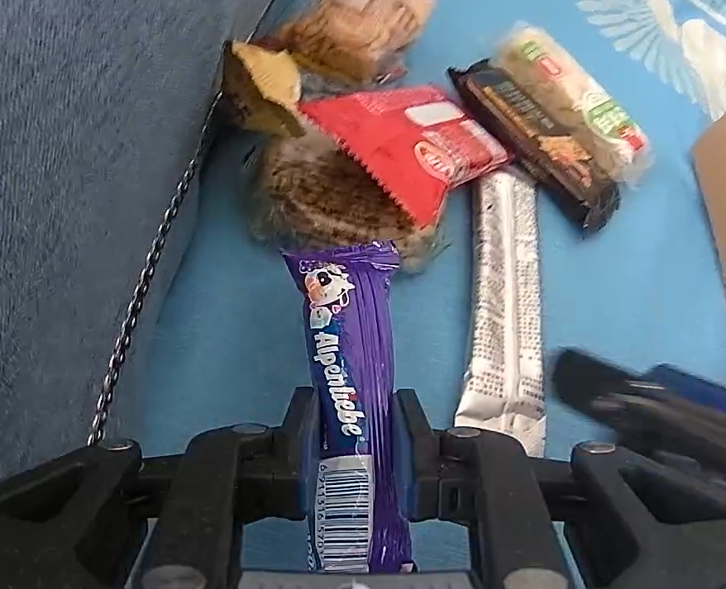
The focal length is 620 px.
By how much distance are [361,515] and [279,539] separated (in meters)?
0.056

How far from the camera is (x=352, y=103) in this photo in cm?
22.8

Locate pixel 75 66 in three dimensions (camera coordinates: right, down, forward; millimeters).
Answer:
(-50, -39, 93)

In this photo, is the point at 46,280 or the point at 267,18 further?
the point at 267,18

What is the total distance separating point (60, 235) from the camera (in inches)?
3.90

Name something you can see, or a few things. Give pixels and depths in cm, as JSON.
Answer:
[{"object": "yellow wrapper", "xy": [260, 86], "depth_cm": 18.4}, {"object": "purple Alpenliebe bar", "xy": [347, 354], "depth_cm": 14.7}, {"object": "round brown cookie bag", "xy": [318, 197], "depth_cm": 23.1}]

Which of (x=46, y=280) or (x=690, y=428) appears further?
(x=690, y=428)

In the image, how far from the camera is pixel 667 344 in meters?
0.293

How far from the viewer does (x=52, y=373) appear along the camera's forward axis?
108 mm

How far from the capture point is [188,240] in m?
0.227

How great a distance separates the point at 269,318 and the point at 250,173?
0.057 meters

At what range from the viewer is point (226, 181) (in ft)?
0.836

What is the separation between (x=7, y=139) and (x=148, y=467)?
58 mm

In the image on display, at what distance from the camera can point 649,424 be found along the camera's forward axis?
13.7 centimetres

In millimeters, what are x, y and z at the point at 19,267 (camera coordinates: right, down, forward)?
(-54, -4, 86)

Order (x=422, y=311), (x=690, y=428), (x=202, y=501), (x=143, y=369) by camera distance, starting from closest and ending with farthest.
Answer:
(x=202, y=501) → (x=690, y=428) → (x=143, y=369) → (x=422, y=311)

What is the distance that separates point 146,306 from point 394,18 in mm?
193

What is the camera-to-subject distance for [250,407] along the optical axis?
205 millimetres
